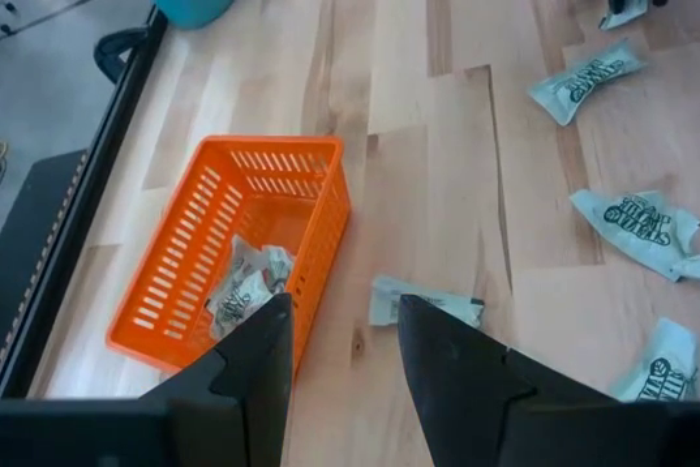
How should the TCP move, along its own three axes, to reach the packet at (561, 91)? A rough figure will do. Shift 6 inches to the right, 2 inches up and 7 inches forward.
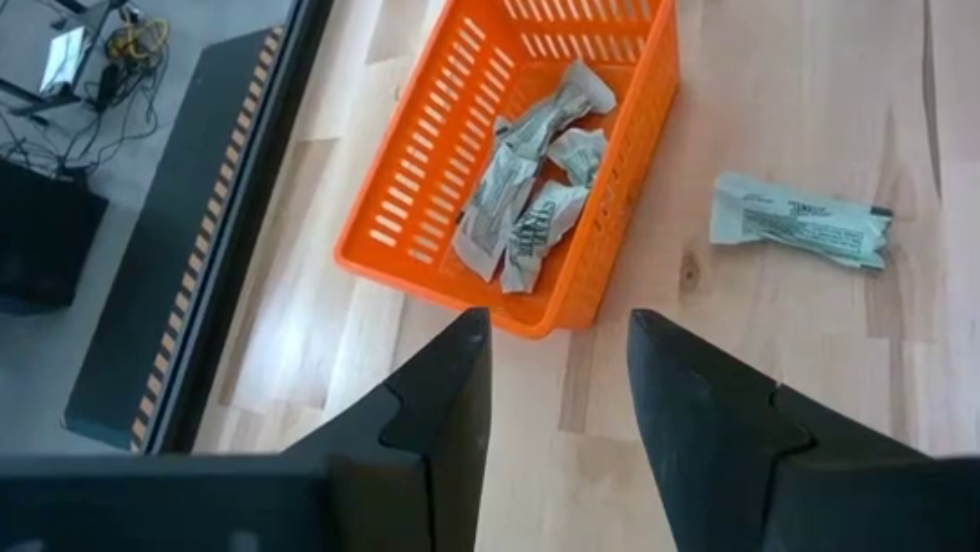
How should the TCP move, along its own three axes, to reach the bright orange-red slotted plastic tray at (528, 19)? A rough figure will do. Shift 0 inches to the left, 2 inches up and 8 inches forward.
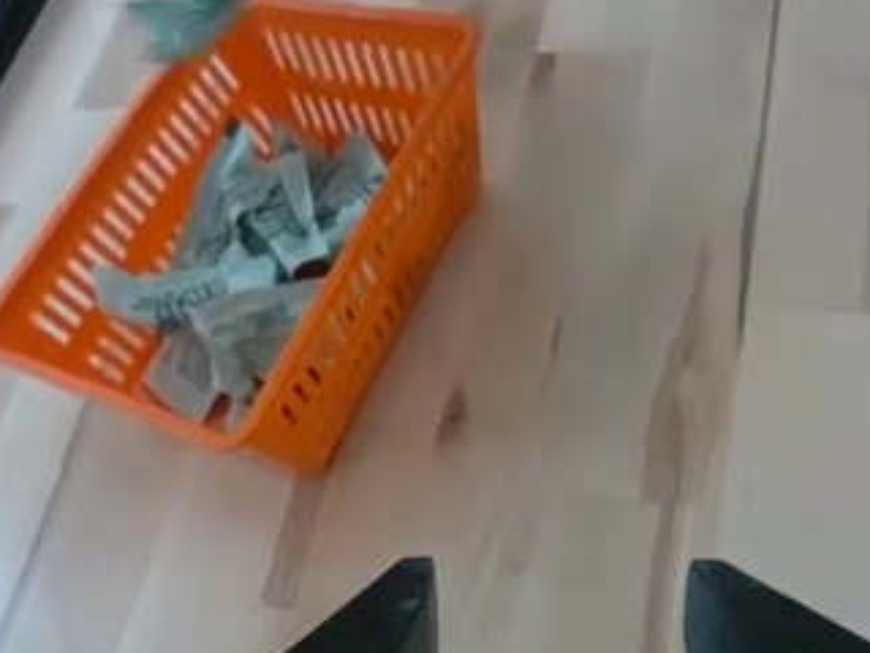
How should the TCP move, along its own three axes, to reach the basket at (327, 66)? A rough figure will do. Shift 3 inches to the left, 3 inches up and 9 inches forward.
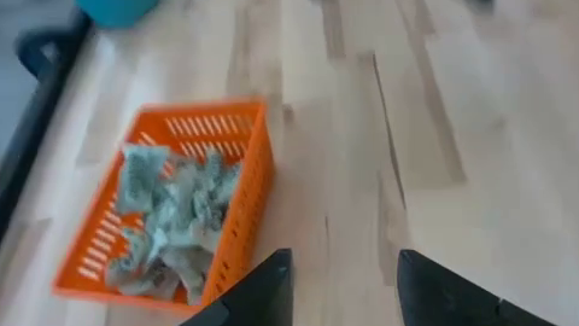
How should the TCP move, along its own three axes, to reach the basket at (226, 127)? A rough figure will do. Shift 3 inches to the left, 0 inches up and 8 inches forward.
